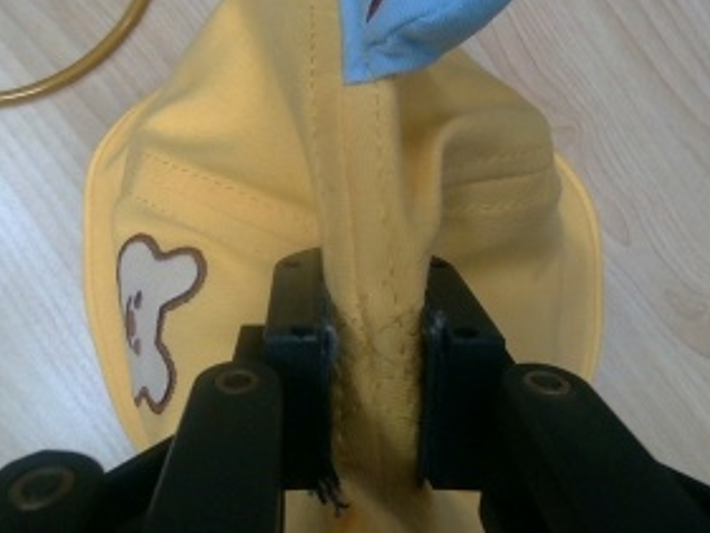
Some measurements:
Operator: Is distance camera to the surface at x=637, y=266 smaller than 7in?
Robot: no
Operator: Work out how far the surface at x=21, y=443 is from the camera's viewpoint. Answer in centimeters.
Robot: 21cm or so.
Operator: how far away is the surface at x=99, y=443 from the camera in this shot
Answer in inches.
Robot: That's 9in.
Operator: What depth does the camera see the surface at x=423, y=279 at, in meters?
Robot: 0.09m from the camera.
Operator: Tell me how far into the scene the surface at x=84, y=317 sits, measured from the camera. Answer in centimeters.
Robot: It's about 22cm away.
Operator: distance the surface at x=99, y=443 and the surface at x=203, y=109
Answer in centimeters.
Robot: It's about 16cm.
